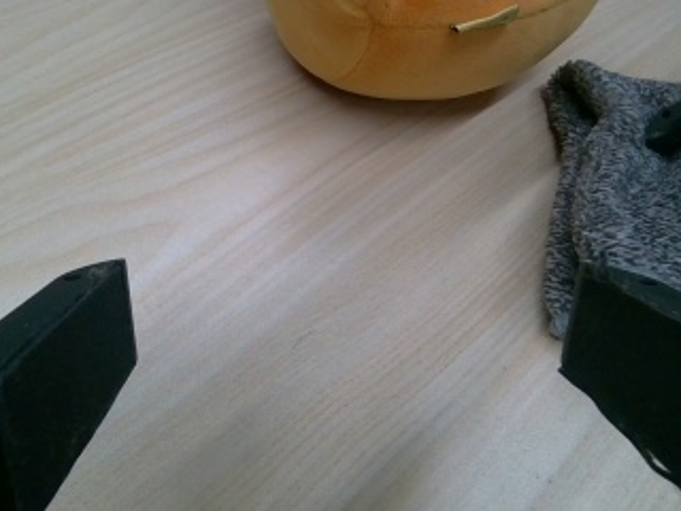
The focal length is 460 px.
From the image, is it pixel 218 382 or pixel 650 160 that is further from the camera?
pixel 650 160

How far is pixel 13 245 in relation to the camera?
138mm

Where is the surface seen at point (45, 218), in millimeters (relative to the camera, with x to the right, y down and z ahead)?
(-98, -12, 145)

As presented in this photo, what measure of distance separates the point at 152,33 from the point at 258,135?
8.1 cm

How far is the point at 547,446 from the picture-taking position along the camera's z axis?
0.134 m

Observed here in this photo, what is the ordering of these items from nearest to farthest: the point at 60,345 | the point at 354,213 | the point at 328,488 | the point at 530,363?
the point at 60,345 → the point at 328,488 → the point at 530,363 → the point at 354,213

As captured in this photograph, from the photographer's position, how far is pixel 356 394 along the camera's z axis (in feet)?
0.434

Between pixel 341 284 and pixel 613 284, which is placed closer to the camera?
pixel 613 284

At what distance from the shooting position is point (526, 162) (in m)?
0.197

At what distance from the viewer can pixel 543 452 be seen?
133 millimetres

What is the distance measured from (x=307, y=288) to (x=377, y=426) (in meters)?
0.047

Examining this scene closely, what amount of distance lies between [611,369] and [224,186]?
12.9 cm

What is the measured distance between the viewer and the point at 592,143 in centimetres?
18.4

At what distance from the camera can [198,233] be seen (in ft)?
0.501

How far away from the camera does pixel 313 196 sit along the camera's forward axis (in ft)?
0.554

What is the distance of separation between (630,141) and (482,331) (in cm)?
9.9

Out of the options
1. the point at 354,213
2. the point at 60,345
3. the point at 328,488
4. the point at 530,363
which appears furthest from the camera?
the point at 354,213

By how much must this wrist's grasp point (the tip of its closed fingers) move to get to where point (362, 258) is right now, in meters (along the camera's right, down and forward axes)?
(0.006, -0.005, 0.045)

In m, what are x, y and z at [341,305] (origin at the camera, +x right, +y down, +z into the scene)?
(0.000, 0.016, 0.147)

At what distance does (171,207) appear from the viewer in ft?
0.512

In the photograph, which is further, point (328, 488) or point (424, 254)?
point (424, 254)

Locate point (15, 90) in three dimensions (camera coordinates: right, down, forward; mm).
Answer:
(-130, -66, 173)

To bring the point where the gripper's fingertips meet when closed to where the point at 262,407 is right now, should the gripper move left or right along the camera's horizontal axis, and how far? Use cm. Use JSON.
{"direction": "left", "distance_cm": 2.3}

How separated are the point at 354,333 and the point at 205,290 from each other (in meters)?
0.048

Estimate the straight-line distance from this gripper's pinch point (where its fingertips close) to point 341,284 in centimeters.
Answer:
3.8

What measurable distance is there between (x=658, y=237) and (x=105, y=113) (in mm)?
204

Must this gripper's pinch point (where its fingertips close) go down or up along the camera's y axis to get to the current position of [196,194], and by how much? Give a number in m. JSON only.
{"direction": "up", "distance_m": 0.028}
